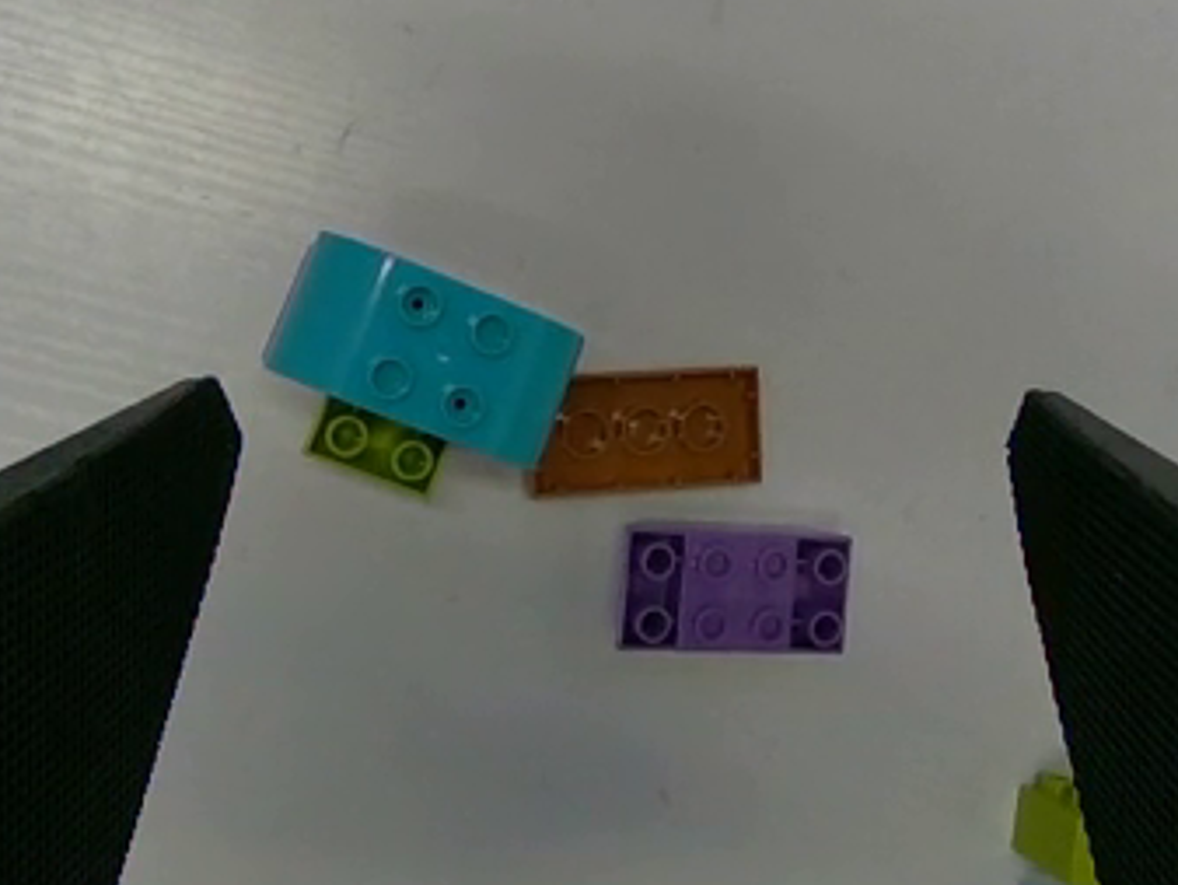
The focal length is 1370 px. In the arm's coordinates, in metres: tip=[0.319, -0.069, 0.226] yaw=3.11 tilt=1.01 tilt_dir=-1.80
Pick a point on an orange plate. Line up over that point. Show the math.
Orange plate: pixel (644, 432)
Spot straight below the gripper: (443, 397)
Offset right in the image ≈ 0.062 m
Offset up in the image ≈ -0.010 m
Image right, in the arm's axes = (cos(yaw), sin(yaw)) = (cos(3.11), sin(3.11)) = (-1.000, 0.032)
Image up, in the arm's axes = (-sin(yaw), cos(yaw)) = (-0.032, -1.000)
Move = offset right × image right + offset up × image up = 0.062 × (-1.000, 0.032) + (-0.010) × (-0.032, -1.000) = (-0.062, 0.012) m
New position = tip + move = (0.319, -0.069) + (-0.062, 0.012) = (0.257, -0.057) m
Length of the move = √((-0.062)² + 0.012²) = 0.063 m
Lined up already (within 0.02 m)? 0.063 ≥ 0.02, so no
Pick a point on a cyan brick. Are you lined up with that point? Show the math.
Cyan brick: pixel (424, 344)
Spot straight below the gripper: (443, 397)
Offset right in the image ≈ -0.004 m
Offset up in the image ≈ 0.011 m
Image right, in the arm's axes = (cos(yaw), sin(yaw)) = (cos(3.11), sin(3.11)) = (-1.000, 0.032)
Image up, in the arm's axes = (-sin(yaw), cos(yaw)) = (-0.032, -1.000)
Move = offset right × image right + offset up × image up = -0.004 × (-1.000, 0.032) + 0.011 × (-0.032, -1.000) = (0.004, -0.011) m
New position = tip + move = (0.319, -0.069) + (0.004, -0.011) = (0.323, -0.080) m
Length of the move = √(0.004² + (-0.011)²) = 0.012 m
Lined up (within 0.02 m)? 0.012 < 0.02, so yes
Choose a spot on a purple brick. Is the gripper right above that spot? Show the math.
Purple brick: pixel (735, 589)
Spot straight below the gripper: (443, 397)
Offset right in the image ≈ 0.085 m
Offset up in the image ≈ -0.050 m
Image right, in the arm's axes = (cos(yaw), sin(yaw)) = (cos(3.11), sin(3.11)) = (-1.000, 0.032)
Image up, in the arm's axes = (-sin(yaw), cos(yaw)) = (-0.032, -1.000)
Move = offset right × image right + offset up × image up = 0.085 × (-1.000, 0.032) + (-0.050) × (-0.032, -1.000) = (-0.083, 0.053) m
New position = tip + move = (0.319, -0.069) + (-0.083, 0.053) = (0.236, -0.016) m
Length of the move = √((-0.083)² + 0.053²) = 0.098 m
Lined up (within 0.02 m)? 0.098 ≥ 0.02, so no
